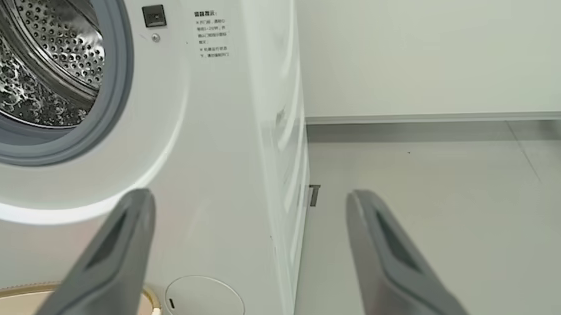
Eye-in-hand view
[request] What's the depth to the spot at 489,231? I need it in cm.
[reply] 83 centimeters.
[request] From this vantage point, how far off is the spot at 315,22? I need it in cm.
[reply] 100 centimeters.
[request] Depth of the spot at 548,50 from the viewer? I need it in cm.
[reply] 97 centimeters.
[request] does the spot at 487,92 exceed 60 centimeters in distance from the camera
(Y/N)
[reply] Y.
